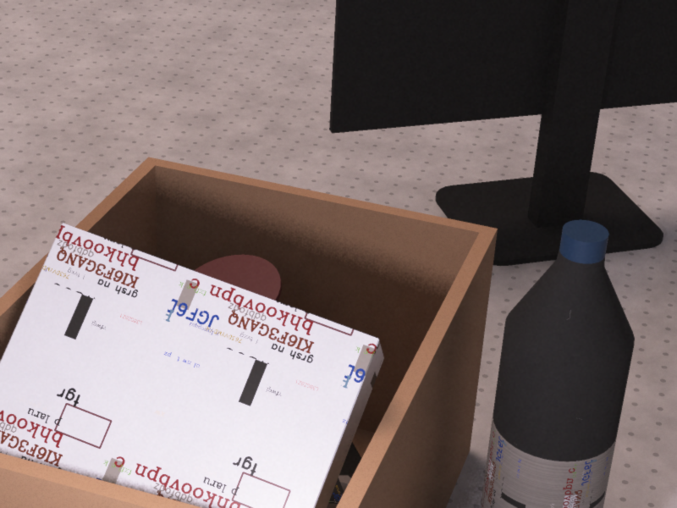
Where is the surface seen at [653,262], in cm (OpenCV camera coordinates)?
(33.8, 1.0, 150.6)

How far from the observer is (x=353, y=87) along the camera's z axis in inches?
55.59

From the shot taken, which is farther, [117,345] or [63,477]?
[117,345]

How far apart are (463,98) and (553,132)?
0.344 ft

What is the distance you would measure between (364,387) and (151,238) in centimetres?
36.5

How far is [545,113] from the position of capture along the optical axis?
1.486 metres

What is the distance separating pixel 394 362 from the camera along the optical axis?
3.871ft

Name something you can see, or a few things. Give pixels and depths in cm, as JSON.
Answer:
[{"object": "monitor", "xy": [510, 78], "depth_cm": 146.3}]

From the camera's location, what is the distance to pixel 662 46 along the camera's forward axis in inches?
59.07

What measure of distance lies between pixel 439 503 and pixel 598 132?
2.625 feet

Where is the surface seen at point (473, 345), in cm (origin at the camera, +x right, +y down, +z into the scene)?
(10.6, 7.2, 110.8)

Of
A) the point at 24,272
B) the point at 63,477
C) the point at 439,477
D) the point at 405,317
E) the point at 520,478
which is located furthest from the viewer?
the point at 24,272

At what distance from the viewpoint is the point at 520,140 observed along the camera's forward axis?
1749 mm

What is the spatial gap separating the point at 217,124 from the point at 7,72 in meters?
0.313

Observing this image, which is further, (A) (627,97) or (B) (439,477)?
(A) (627,97)

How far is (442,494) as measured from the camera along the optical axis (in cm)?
111.2

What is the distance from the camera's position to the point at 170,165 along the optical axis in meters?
1.165

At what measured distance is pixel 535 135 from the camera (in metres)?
1.766
